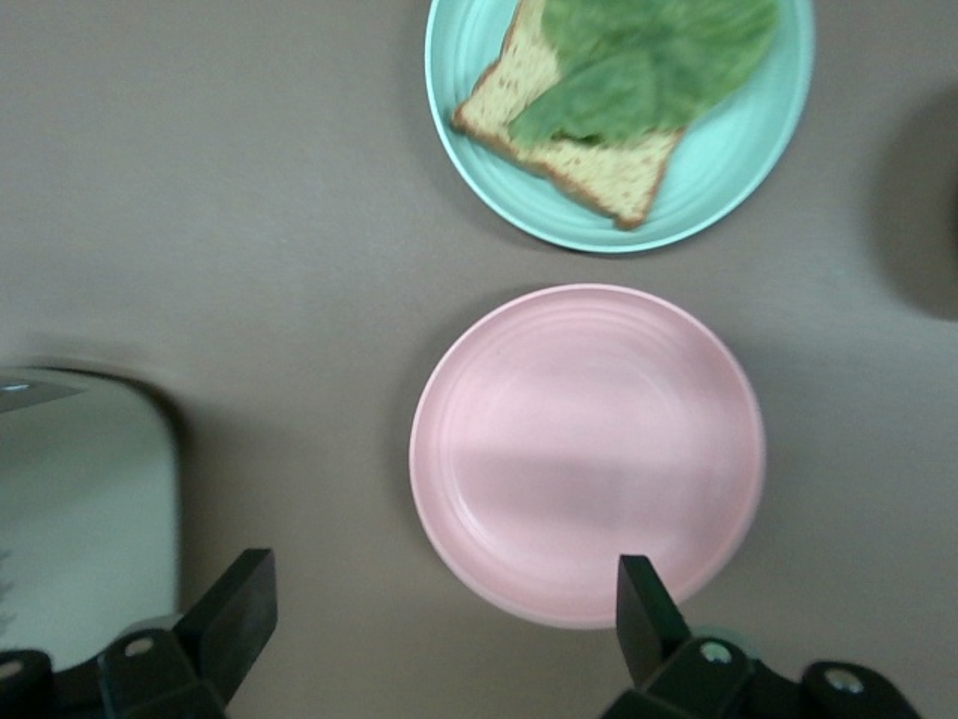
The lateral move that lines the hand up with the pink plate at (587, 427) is 72 millimeters right.
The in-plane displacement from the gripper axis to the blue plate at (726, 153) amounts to 143 millimeters right and 164 millimeters up.
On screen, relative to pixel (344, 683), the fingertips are higher.
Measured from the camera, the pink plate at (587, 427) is 347 millimeters away.
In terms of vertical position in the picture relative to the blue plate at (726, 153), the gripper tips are further down.
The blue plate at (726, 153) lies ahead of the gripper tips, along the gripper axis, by 166 millimeters.
